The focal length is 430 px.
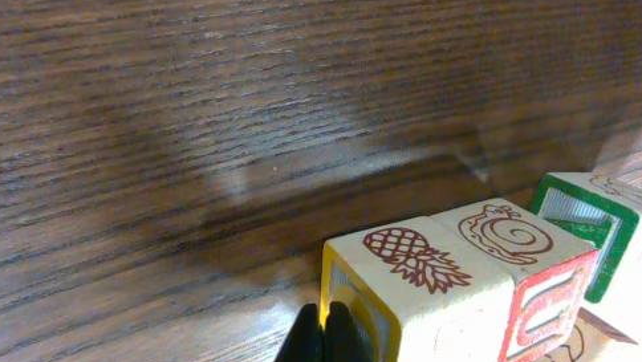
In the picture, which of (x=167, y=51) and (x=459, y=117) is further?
(x=459, y=117)

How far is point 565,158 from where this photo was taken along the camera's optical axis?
13.6 centimetres

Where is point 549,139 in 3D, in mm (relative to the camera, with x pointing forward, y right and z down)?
(129, 69, -12)

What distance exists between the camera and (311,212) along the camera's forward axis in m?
0.10

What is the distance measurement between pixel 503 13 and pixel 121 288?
0.10 metres

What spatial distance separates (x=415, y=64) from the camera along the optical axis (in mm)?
95

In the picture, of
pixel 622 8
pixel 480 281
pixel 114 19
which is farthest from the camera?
pixel 622 8

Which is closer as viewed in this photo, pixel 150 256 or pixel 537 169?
pixel 150 256

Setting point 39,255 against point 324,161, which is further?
point 324,161

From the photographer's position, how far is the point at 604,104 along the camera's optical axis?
0.14 metres

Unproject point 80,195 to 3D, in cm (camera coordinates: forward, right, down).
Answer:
(7.2, -4.0, 0.2)

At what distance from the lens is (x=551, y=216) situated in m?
0.13

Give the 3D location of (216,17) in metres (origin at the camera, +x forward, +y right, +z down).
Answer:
(0.072, -0.018, -0.027)

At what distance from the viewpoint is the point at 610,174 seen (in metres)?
0.15

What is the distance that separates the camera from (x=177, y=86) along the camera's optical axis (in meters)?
0.07

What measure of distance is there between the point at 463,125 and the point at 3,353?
10.7cm

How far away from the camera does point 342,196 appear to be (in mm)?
99

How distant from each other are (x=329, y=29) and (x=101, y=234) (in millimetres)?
56

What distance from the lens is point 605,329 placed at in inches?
5.53

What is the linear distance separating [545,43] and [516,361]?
0.08 metres

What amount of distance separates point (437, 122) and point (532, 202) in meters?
0.05

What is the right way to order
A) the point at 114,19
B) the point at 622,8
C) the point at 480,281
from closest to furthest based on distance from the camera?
the point at 114,19
the point at 480,281
the point at 622,8

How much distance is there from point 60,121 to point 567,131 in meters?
0.13
